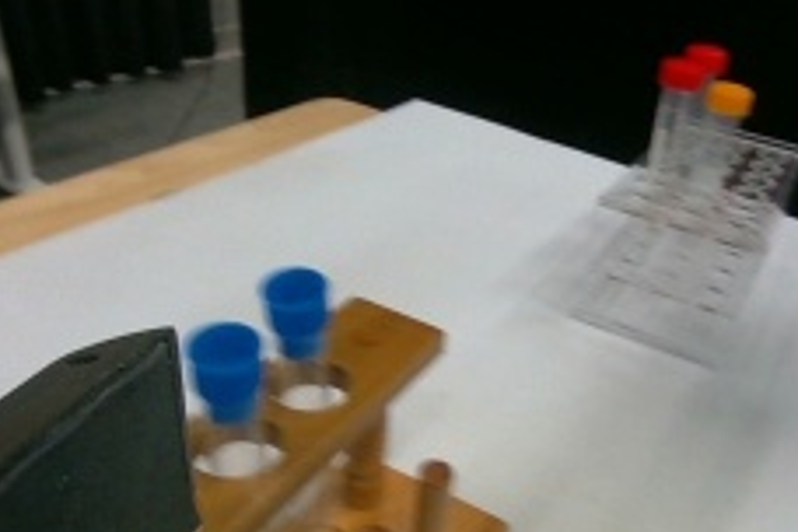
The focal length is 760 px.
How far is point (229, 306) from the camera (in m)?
0.387
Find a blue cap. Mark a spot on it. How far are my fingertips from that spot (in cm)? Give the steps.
Where the fingertips would meet: at (554, 380), depth ≈ 11.4 cm
Blue cap: at (225, 344), depth ≈ 16.4 cm
Ahead = object depth - fingertip depth = 16.4 - 11.4 = 5.0 cm
Right of the fingertips ≈ -6.7 cm
Down from the fingertips ≈ -0.4 cm
Total distance = sqrt(ahead^2 + right^2 + down^2) = sqrt(5.0^2 + (-6.7)^2 + (-0.4)^2) = 8.4 cm
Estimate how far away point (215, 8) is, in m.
2.603
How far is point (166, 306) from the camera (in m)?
0.381
